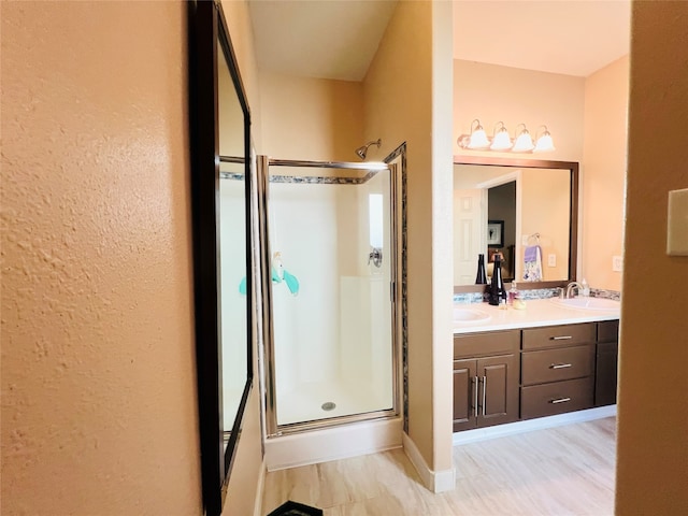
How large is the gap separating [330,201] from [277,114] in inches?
33.5

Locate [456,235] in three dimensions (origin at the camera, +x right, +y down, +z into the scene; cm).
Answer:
(92, -18, 240)

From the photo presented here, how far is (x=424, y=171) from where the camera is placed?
1.57 m

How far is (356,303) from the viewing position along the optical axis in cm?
258

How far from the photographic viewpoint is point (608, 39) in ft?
6.91

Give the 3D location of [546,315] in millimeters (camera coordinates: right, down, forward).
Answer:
(1454, 413, 2107)

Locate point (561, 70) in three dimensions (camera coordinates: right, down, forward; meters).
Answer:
(1.83, -1.58, 2.47)

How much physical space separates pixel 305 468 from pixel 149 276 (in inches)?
72.4

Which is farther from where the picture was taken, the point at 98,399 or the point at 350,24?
the point at 350,24

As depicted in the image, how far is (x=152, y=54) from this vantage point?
17.3 inches

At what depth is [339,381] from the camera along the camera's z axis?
2.60 metres

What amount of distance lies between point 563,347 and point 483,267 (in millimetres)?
781

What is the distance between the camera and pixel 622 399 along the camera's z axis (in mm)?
711

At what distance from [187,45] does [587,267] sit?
3237 millimetres

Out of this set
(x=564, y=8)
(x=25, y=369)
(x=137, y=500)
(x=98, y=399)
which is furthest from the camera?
(x=564, y=8)

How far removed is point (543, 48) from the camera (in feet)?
7.20

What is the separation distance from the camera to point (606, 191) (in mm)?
2457

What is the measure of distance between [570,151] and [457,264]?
1.48 metres

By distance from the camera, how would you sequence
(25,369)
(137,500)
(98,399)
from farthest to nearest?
(137,500), (98,399), (25,369)

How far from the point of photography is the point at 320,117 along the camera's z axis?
102 inches

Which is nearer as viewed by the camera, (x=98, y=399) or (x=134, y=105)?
(x=98, y=399)

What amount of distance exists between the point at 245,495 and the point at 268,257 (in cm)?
119

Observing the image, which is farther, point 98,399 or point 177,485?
point 177,485
